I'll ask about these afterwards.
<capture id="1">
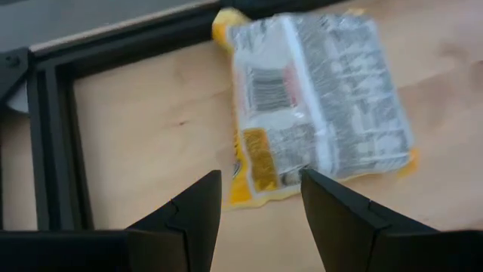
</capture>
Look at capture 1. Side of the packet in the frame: right.
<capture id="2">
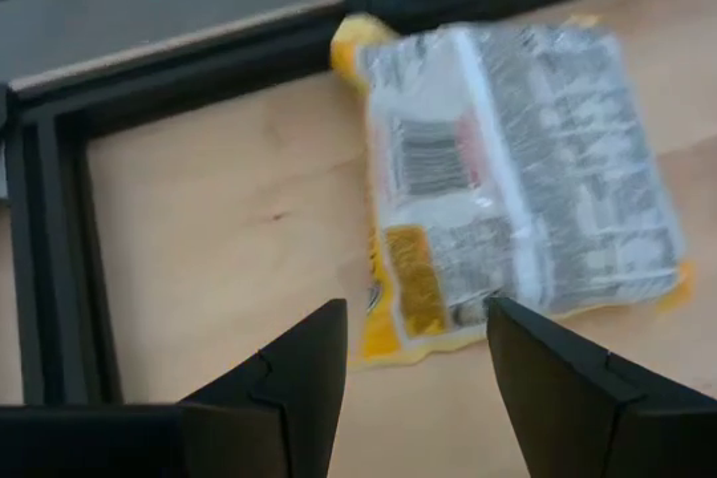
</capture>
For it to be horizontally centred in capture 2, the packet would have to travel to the left.
